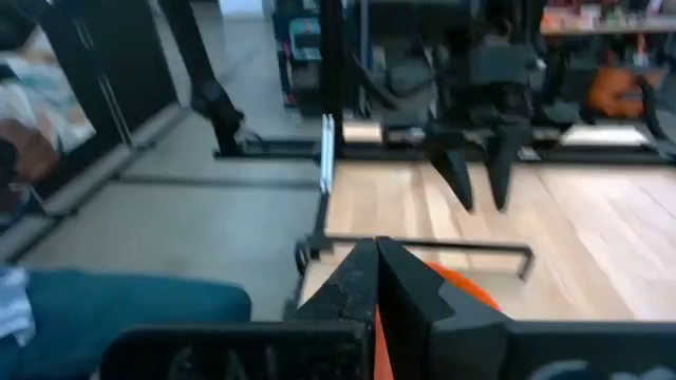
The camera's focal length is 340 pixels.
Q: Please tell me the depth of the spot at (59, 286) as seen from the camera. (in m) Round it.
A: 0.6 meters
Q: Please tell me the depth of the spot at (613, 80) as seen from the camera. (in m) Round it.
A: 2.6 meters
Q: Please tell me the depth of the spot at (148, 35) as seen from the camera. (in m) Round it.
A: 2.9 meters
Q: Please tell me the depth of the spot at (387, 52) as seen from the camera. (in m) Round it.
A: 3.1 meters
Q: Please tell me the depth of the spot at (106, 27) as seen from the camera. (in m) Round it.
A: 2.4 meters
